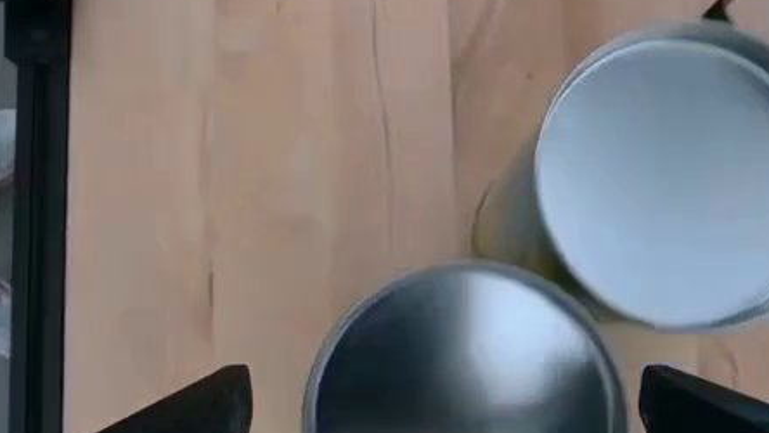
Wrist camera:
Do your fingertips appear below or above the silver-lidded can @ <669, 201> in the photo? below
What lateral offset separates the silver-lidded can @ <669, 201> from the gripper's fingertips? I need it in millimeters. right: 45 mm
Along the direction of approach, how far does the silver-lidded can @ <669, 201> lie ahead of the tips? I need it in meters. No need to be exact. 0.02 m
